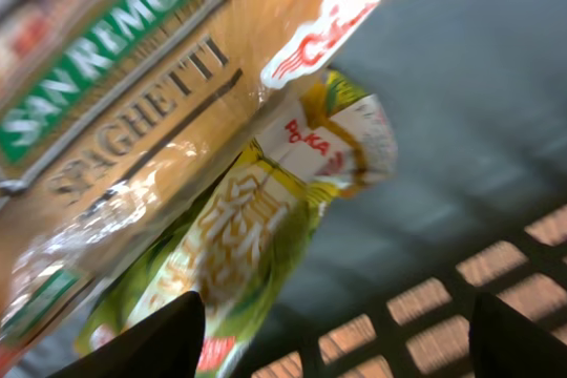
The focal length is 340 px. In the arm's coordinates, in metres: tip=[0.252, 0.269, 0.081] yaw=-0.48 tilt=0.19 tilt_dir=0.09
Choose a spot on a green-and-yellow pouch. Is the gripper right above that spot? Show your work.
Green-and-yellow pouch: at (258, 225)
Spot straight below the gripper: (306, 211)
Offset right in the picture ≈ -0.017 m
Offset up in the picture ≈ 0.023 m (measured parallel to the ground, though from here the point appears below the landing spot)
Picture right, in the arm's axes = (cos(yaw), sin(yaw)) = (cos(-0.48), sin(-0.48)) = (0.887, -0.462)
Picture up, in the arm's axes = (-sin(yaw), cos(yaw)) = (0.462, 0.887)
Move = offset right * picture right + offset up * picture up = -0.017 * (0.887, -0.462) + 0.023 * (0.462, 0.887) = (-0.004, 0.028) m
New position = tip + move = (0.252, 0.269) + (-0.004, 0.028) = (0.248, 0.297) m
Distance to move = sqrt((-0.004)^2 + 0.028^2) = 0.028 m
Lined up (within 0.02 m)? 0.028 >= 0.02, so no
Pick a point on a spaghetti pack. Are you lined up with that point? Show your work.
Spaghetti pack: at (111, 126)
Spot straight below the gripper: (306, 211)
Offset right in the picture ≈ -0.052 m
Offset up in the picture ≈ 0.050 m
Picture right, in the arm's axes = (cos(yaw), sin(yaw)) = (cos(-0.48), sin(-0.48)) = (0.887, -0.462)
Picture up, in the arm's axes = (-sin(yaw), cos(yaw)) = (0.462, 0.887)
Move = offset right * picture right + offset up * picture up = -0.052 * (0.887, -0.462) + 0.050 * (0.462, 0.887) = (-0.023, 0.068) m
New position = tip + move = (0.252, 0.269) + (-0.023, 0.068) = (0.229, 0.337) m
Distance to move = sqrt((-0.023)^2 + 0.068^2) = 0.072 m
Lined up (within 0.02 m)? 0.072 >= 0.02, so no
